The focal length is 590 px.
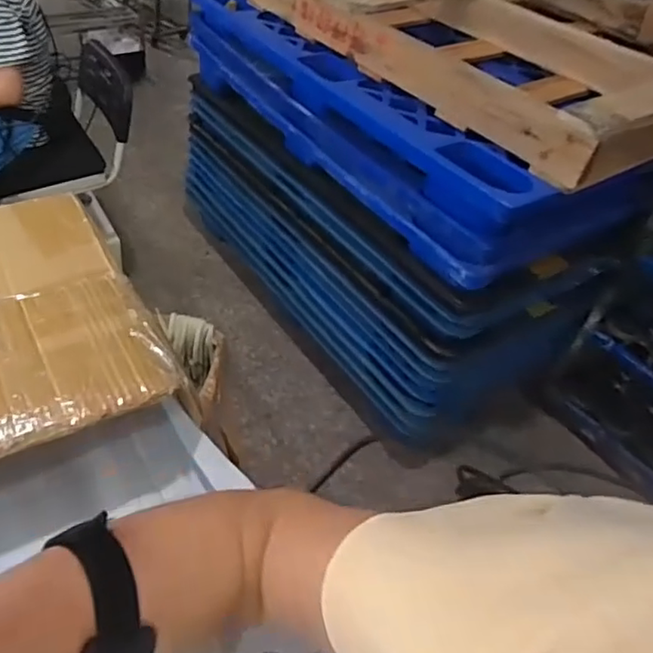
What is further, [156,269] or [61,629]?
[156,269]

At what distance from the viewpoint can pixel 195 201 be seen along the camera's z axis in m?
2.02

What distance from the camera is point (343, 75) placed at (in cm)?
137.5

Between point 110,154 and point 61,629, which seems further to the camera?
point 110,154

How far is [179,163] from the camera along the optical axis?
8.146ft

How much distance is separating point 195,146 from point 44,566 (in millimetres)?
1783

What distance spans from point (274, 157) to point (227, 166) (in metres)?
0.24

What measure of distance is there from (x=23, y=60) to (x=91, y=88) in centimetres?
45.9

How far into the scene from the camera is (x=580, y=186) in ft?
3.70

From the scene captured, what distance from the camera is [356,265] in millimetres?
1476

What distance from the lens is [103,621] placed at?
0.27 meters

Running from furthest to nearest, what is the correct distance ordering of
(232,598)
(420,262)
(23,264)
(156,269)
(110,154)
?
(156,269), (110,154), (420,262), (23,264), (232,598)

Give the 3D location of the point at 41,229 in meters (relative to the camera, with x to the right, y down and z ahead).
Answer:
(-0.303, -0.102, 0.583)

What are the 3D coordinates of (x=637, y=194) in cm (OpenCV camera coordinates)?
(63.1, -28.8, 136.1)

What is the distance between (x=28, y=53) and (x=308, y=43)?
70.0cm

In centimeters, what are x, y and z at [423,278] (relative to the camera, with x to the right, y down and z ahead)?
(19.7, -11.0, 133.0)

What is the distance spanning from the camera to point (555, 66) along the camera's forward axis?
1511 millimetres

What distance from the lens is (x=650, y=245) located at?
1.43 metres

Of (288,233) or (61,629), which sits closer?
(61,629)

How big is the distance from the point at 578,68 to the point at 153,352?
1372 millimetres

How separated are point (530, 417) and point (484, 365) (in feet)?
0.93

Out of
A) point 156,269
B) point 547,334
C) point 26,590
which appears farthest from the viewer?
point 156,269

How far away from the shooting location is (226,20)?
155.6 centimetres
